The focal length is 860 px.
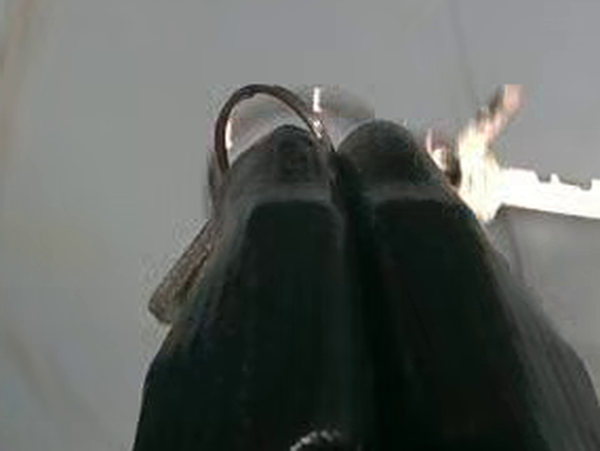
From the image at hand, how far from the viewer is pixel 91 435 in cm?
15.5

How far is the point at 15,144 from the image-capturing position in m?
0.189

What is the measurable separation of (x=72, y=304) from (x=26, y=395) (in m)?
0.019

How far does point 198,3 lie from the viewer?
212 millimetres

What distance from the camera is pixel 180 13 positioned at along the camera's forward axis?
210 mm

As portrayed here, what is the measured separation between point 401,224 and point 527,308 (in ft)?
0.040

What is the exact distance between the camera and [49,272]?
0.564 ft

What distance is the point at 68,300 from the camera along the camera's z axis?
0.169 metres

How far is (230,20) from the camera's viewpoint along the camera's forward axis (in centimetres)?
20.8

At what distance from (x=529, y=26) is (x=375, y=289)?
0.502 feet

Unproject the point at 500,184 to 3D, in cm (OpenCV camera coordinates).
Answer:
(4.0, -0.9, 17.5)

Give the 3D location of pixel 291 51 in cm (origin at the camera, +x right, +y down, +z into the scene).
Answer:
(-0.2, -4.1, 20.1)

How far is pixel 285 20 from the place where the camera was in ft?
0.681

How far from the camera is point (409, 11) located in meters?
0.208

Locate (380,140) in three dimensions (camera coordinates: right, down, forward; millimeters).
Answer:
(9, -10, 97)
